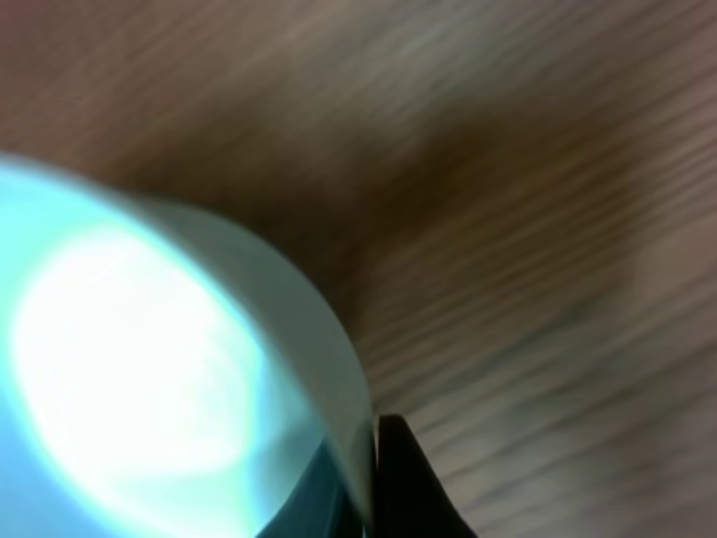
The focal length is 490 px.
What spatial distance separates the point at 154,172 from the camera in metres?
0.140

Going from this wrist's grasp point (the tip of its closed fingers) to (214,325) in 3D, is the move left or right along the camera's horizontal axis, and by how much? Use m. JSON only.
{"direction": "left", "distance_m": 0.040}

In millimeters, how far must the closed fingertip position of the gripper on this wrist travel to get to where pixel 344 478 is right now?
28

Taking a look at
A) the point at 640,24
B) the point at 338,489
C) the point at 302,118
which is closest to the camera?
the point at 338,489

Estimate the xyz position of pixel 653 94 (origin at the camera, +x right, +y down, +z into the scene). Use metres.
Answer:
(0.066, -0.039, 0.107)

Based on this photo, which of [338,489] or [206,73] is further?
[206,73]

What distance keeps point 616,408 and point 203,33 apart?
0.484 ft

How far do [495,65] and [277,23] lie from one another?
55 millimetres

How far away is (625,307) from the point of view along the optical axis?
12.1 cm

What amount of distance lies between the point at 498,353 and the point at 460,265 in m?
0.027

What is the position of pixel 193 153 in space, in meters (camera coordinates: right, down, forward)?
(-0.046, -0.032, 0.136)

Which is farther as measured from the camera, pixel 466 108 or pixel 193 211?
pixel 193 211

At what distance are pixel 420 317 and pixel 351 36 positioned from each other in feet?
0.244

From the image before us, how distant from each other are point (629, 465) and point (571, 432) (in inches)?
0.71

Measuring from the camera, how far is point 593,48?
0.107 metres

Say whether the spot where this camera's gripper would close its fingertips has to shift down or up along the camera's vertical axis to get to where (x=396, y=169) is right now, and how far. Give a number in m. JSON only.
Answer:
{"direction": "up", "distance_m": 0.060}

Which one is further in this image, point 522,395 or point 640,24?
point 522,395

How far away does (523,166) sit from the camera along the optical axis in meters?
0.117

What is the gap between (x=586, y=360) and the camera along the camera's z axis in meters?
0.127

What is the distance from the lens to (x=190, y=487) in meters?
0.143

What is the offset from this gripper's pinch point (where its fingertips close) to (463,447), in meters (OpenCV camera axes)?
(0.030, 0.018, 0.047)

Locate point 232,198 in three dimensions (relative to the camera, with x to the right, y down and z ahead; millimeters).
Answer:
(-35, -20, 137)

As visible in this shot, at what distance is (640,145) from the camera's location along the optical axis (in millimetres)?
110

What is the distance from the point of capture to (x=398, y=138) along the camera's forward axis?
122mm

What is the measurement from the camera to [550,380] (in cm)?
13.0

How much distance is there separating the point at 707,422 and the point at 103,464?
16.8 cm

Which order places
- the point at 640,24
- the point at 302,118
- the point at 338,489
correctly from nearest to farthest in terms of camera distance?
the point at 338,489
the point at 640,24
the point at 302,118
